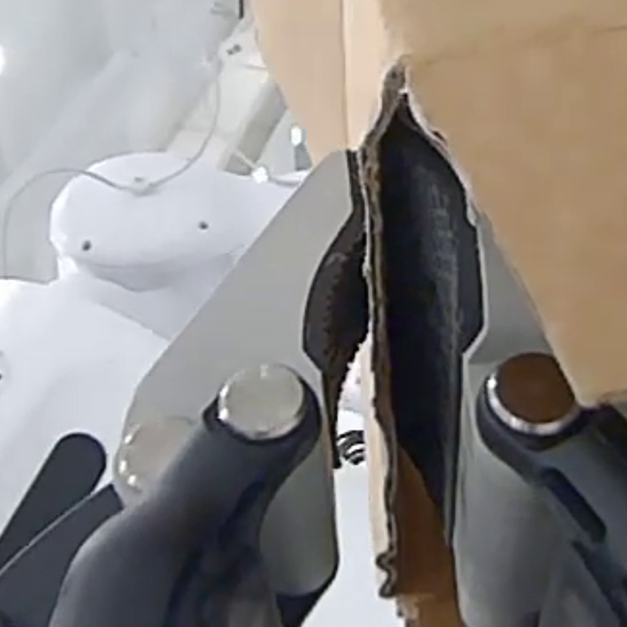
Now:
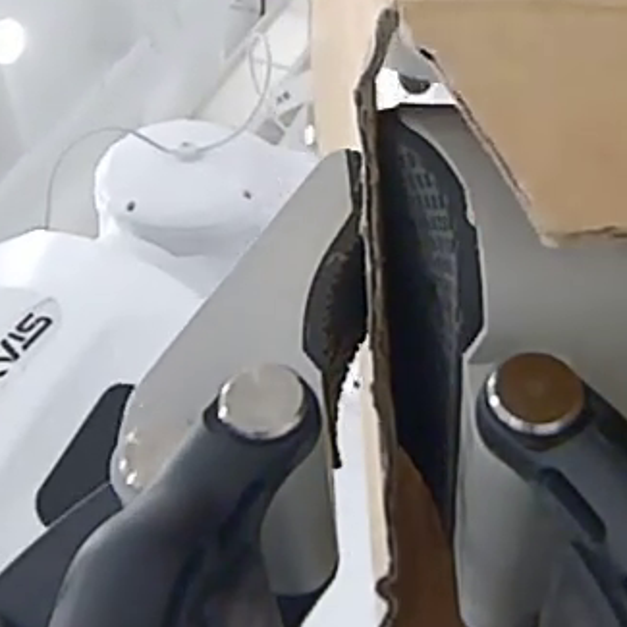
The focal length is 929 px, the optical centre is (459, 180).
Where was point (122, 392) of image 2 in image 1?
[77, 438]
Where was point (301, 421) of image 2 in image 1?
on the gripper
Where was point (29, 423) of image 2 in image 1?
out of view
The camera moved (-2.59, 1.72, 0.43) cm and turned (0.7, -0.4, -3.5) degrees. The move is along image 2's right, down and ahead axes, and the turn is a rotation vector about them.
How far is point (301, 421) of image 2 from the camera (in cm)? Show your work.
In image 1: it moves with the camera, so can't triangulate
Depth by eye ≈ 8.7 cm
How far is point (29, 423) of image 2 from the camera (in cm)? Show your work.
In image 1: out of view, so can't triangulate
Depth by eye ≈ 36.4 cm
